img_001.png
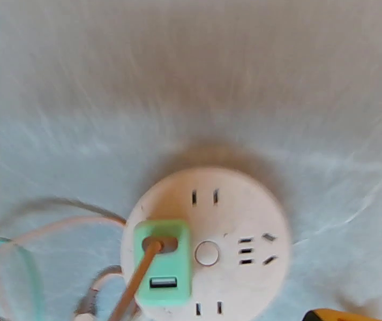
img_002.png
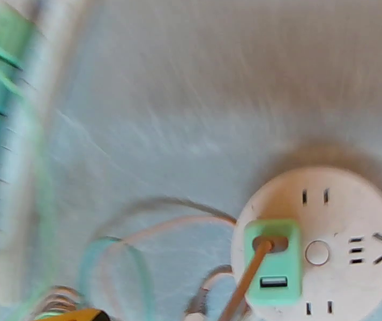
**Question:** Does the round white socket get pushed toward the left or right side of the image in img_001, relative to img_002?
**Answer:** Left

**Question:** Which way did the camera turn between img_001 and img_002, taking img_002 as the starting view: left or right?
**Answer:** Right

